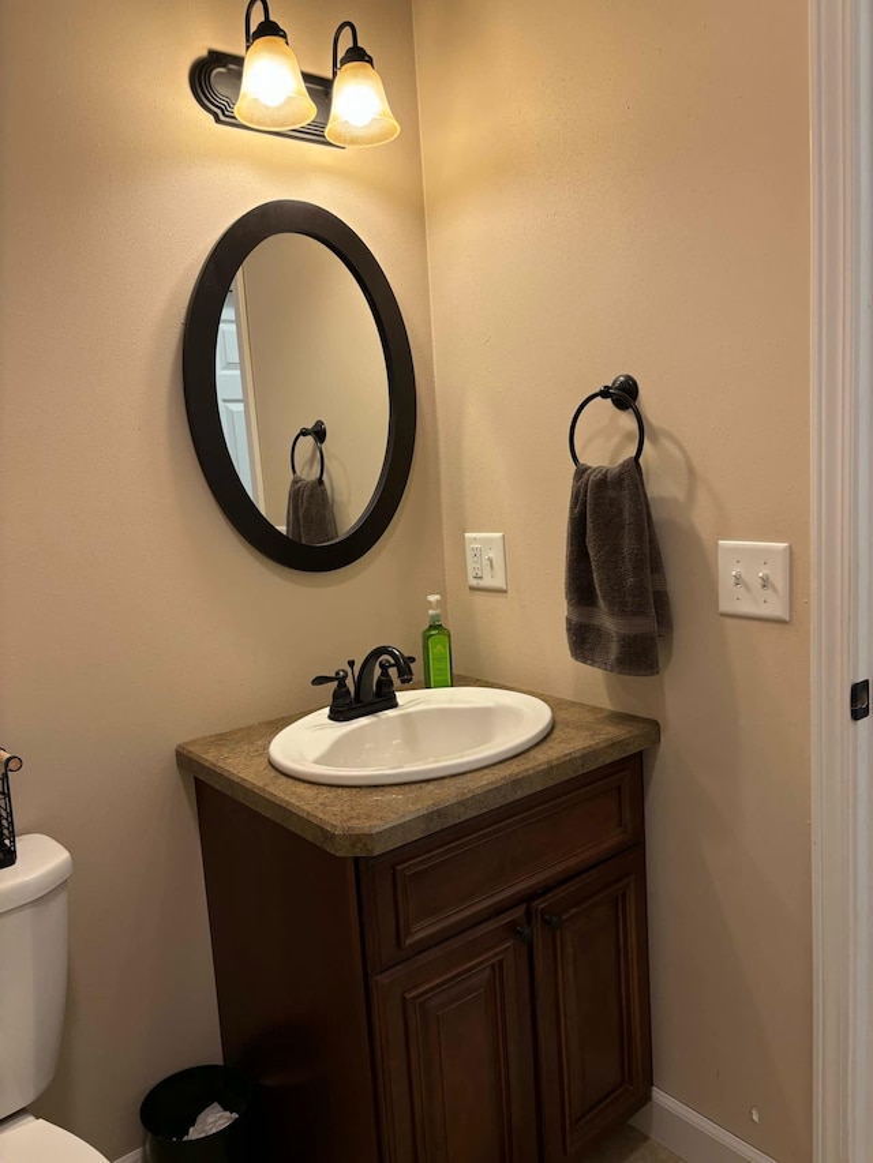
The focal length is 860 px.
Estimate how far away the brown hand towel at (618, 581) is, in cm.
149.5
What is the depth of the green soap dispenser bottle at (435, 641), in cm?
186.0
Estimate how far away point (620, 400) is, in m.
1.548
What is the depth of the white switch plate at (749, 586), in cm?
139.9
